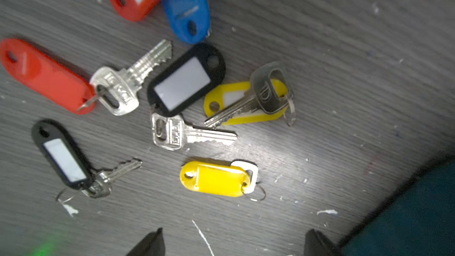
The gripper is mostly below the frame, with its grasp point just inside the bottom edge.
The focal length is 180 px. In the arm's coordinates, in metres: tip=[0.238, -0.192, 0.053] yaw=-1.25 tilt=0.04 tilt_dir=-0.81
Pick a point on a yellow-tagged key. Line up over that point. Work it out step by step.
Yellow-tagged key: at (219, 180)
Going straight down, the gripper lands at: (228, 191)
Offset right in the image ≈ -0.005 m
Offset up in the image ≈ 0.009 m
Image right, in the arm's axes = (cos(yaw), sin(yaw)) = (cos(-1.25), sin(-1.25)) = (0.315, -0.949)
Image up, in the arm's axes = (-sin(yaw), cos(yaw)) = (0.949, 0.315)
Move = offset right × image right + offset up × image up = -0.005 × (0.315, -0.949) + 0.009 × (0.949, 0.315) = (0.007, 0.008) m
Goal = tip + move = (0.238, -0.192) + (0.007, 0.008) = (0.245, -0.184) m
Distance to move = √(0.007² + 0.008²) = 0.011 m
Lined up already (within 0.02 m)? 0.011 < 0.02, so yes
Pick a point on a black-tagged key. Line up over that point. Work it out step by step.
Black-tagged key: at (196, 73)
Going straight down, the gripper lands at: (228, 191)
Offset right in the image ≈ -0.016 m
Offset up in the image ≈ 0.074 m
Image right, in the arm's axes = (cos(yaw), sin(yaw)) = (cos(-1.25), sin(-1.25)) = (0.315, -0.949)
Image up, in the arm's axes = (-sin(yaw), cos(yaw)) = (0.949, 0.315)
Move = offset right × image right + offset up × image up = -0.016 × (0.315, -0.949) + 0.074 × (0.949, 0.315) = (0.065, 0.038) m
Goal = tip + move = (0.238, -0.192) + (0.065, 0.038) = (0.303, -0.154) m
Distance to move = √(0.065² + 0.038²) = 0.075 m
Lined up already (within 0.02 m)? 0.075 ≥ 0.02, so no
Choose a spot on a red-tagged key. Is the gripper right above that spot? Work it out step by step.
Red-tagged key: at (29, 65)
Going straight down, the gripper lands at: (228, 191)
Offset right in the image ≈ -0.101 m
Offset up in the image ≈ 0.079 m
Image right, in the arm's axes = (cos(yaw), sin(yaw)) = (cos(-1.25), sin(-1.25)) = (0.315, -0.949)
Image up, in the arm's axes = (-sin(yaw), cos(yaw)) = (0.949, 0.315)
Move = offset right × image right + offset up × image up = -0.101 × (0.315, -0.949) + 0.079 × (0.949, 0.315) = (0.043, 0.121) m
Goal = tip + move = (0.238, -0.192) + (0.043, 0.121) = (0.281, -0.071) m
Distance to move = √(0.043² + 0.121²) = 0.128 m
Lined up (within 0.02 m)? 0.128 ≥ 0.02, so no
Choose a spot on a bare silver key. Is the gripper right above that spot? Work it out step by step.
Bare silver key: at (173, 133)
Going straight down, the gripper lands at: (228, 191)
Offset right in the image ≈ -0.033 m
Offset up in the image ≈ 0.040 m
Image right, in the arm's axes = (cos(yaw), sin(yaw)) = (cos(-1.25), sin(-1.25)) = (0.315, -0.949)
Image up, in the arm's axes = (-sin(yaw), cos(yaw)) = (0.949, 0.315)
Move = offset right × image right + offset up × image up = -0.033 × (0.315, -0.949) + 0.040 × (0.949, 0.315) = (0.028, 0.044) m
Goal = tip + move = (0.238, -0.192) + (0.028, 0.044) = (0.266, -0.148) m
Distance to move = √(0.028² + 0.044²) = 0.052 m
Lined up (within 0.02 m)? 0.052 ≥ 0.02, so no
